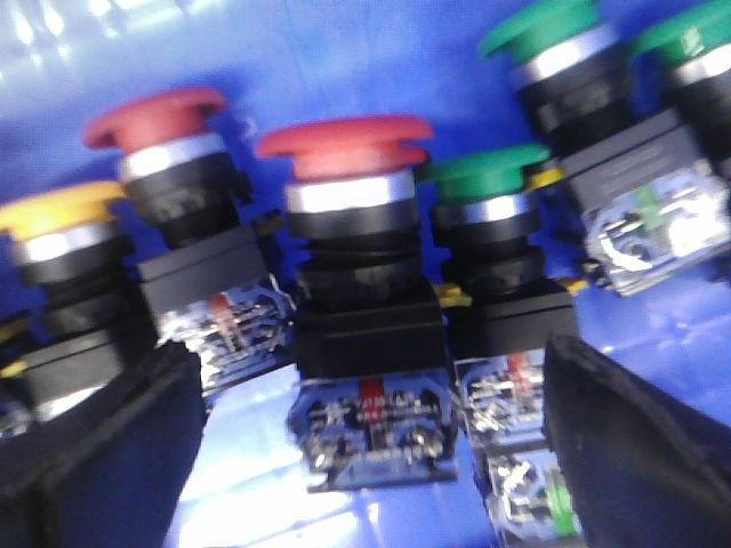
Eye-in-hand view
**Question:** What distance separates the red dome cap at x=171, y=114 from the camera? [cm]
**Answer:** 14.0 cm

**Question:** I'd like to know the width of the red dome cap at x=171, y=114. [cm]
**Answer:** 1.1 cm

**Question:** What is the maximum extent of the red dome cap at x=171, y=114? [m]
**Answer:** 0.037 m

